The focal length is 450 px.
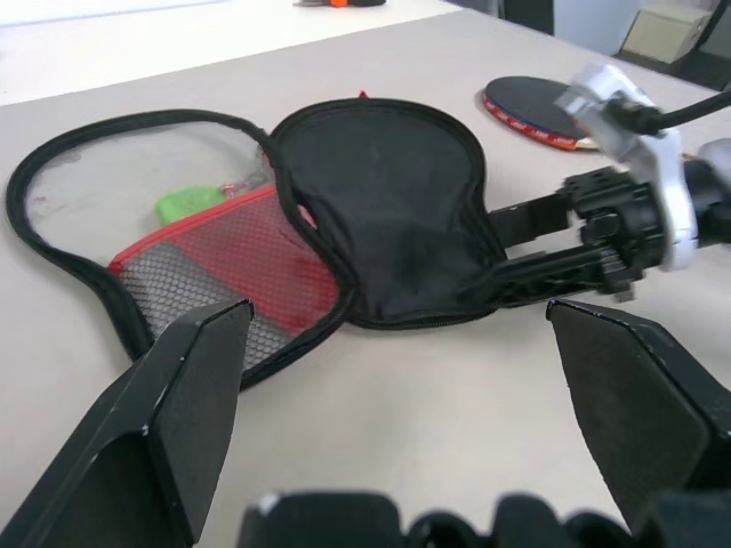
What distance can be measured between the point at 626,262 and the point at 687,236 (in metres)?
0.027

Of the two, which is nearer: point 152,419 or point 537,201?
point 152,419

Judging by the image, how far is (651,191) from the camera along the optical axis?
211 mm

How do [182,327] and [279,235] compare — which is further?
[279,235]

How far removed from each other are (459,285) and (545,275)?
0.055 metres

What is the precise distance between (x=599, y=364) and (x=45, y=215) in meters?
0.319

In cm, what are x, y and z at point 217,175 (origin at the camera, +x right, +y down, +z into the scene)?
(-10.7, -7.5, 33.1)

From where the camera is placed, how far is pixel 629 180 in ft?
0.724

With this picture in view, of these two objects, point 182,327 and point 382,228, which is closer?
point 182,327

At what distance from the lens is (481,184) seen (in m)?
0.345

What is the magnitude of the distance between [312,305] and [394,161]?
6.44 inches

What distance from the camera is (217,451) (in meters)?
0.079

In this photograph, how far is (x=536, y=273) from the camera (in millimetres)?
226

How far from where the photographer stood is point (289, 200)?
0.294 meters

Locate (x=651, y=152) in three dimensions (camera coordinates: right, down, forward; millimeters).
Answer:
(129, -56, 198)

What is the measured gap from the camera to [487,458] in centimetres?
20.5

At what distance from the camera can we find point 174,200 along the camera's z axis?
0.302 metres

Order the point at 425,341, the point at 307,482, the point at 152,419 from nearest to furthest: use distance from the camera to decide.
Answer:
the point at 152,419 → the point at 307,482 → the point at 425,341

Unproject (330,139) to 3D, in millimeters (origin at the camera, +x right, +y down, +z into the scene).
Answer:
(-27, -114, 373)

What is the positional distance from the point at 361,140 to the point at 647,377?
0.338 meters

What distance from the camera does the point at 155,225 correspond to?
0.934ft

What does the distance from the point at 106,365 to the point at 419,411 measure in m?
0.152

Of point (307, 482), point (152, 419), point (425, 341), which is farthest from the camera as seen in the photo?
point (425, 341)
